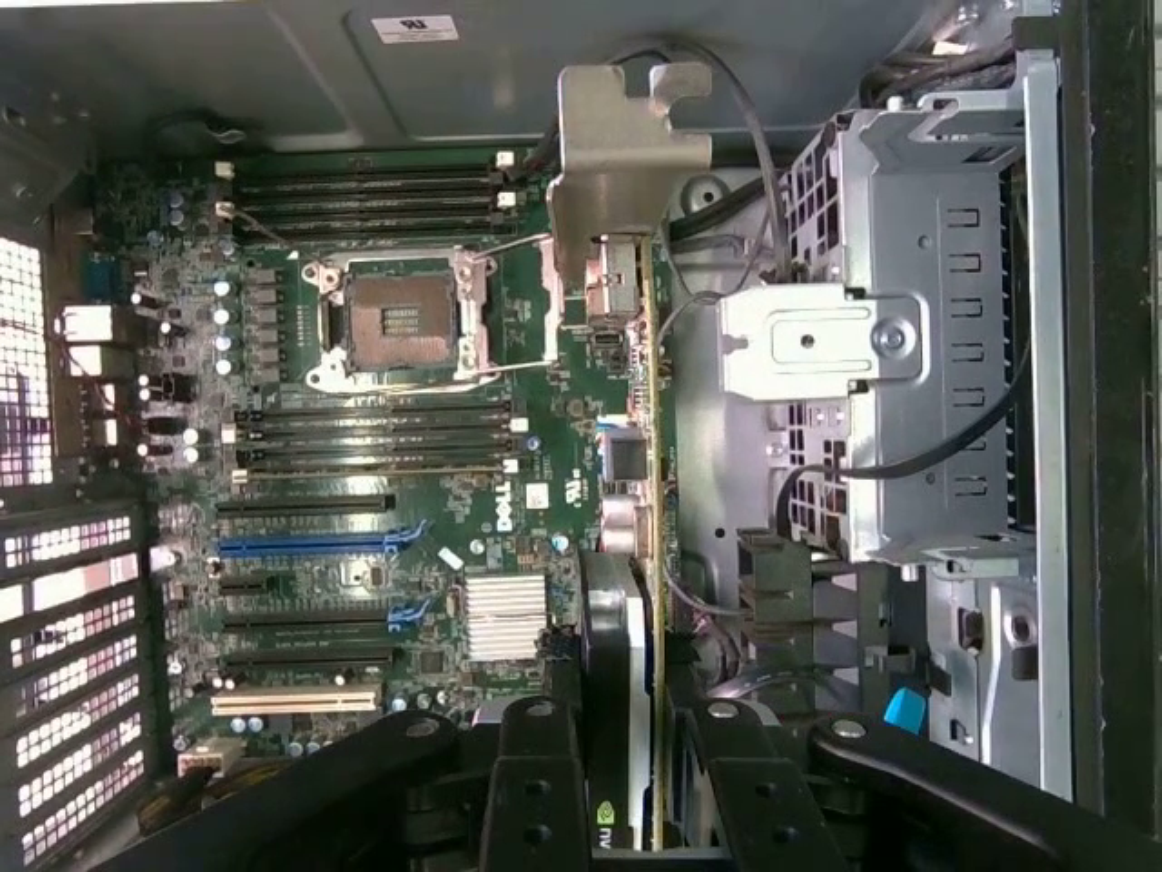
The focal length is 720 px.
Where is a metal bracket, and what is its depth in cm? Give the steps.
Position in the image: (796, 340)
Edge pixels: (722, 345), (923, 337)
Size in the image = √((923 - 722)² + (345 - 337)²) = 201 px
Physical size ≈ 8.7 cm
Distance from the camera = focal length × physical size / size in the image = 720 × 8.7 / 201 = 31.2 cm
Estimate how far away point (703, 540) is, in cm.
39.8
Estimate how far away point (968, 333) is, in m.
0.304
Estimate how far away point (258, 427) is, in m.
0.376
